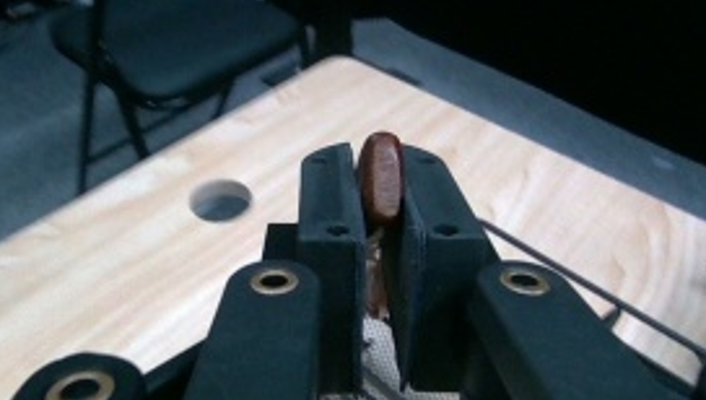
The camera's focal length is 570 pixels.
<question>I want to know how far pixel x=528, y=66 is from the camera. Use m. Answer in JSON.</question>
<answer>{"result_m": 1.49}</answer>
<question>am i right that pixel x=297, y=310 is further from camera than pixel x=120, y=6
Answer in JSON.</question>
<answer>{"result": false}</answer>
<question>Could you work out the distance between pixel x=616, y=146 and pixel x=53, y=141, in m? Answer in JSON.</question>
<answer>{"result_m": 1.45}</answer>
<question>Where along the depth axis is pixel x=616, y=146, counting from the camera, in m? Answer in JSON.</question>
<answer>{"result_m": 1.47}</answer>
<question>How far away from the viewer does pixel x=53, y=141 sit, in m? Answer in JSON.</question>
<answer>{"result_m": 1.41}</answer>
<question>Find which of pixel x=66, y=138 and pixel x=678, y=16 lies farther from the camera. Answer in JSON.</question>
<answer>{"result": "pixel x=66, y=138"}</answer>
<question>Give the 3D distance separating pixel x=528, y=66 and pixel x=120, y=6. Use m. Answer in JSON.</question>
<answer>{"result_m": 1.01}</answer>
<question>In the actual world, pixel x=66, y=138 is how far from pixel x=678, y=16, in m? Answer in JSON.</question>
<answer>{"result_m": 1.48}</answer>
